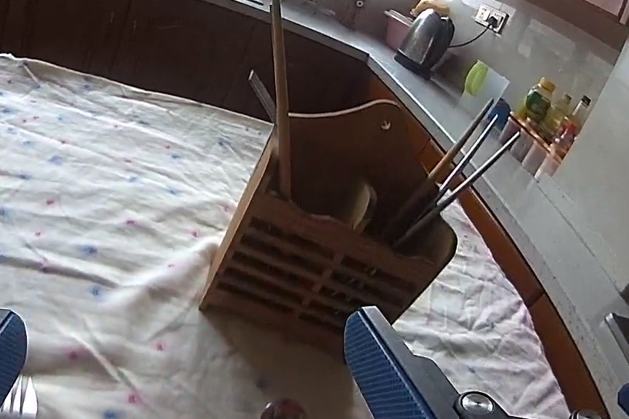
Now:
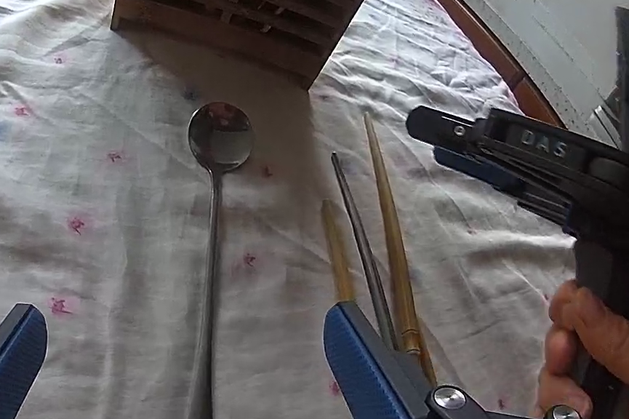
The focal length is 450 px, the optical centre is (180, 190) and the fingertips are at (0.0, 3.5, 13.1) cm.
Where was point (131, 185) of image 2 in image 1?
out of view
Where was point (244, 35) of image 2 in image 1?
[308, 326]
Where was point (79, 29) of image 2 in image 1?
[175, 313]
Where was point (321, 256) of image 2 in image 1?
out of view
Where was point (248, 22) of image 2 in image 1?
[312, 319]
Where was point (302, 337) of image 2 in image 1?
out of view
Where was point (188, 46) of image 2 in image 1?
[260, 331]
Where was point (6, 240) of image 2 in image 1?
out of view
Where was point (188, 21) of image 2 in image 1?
[263, 312]
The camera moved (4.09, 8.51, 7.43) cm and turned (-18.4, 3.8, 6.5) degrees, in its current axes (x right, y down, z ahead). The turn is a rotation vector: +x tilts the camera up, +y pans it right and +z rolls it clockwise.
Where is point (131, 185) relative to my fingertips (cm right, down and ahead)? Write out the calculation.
Match in image 1: out of view, so can't triangulate
Depth ≈ 20.3 cm
Right of the camera = (x − centre x) × depth ÷ focal length = (131 − 180) × 20.3 ÷ 450 = -2.2 cm
Down from the camera = (y − centre y) × depth ÷ focal length = (185 − 190) × 20.3 ÷ 450 = -0.2 cm
Offset = (right, down, depth) − fingertips = (-2.2, -0.2, 20.3) − (0.0, 3.5, 13.1) = (-2.2, -3.7, 7.2) cm
Between the fingers? no
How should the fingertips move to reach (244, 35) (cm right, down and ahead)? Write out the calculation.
Match in image 1: (308, 326)
Lens distortion: too large to triangulate
Depth ≈ 27.3 cm
Right of the camera ≈ 4.1 cm
Down from the camera ≈ -9.9 cm
Offset = (right, down, depth) − fingertips = (4.1, -9.9, 27.3) − (0.0, 3.5, 13.1) = (4.1, -13.4, 14.2) cm
Between the fingers? no
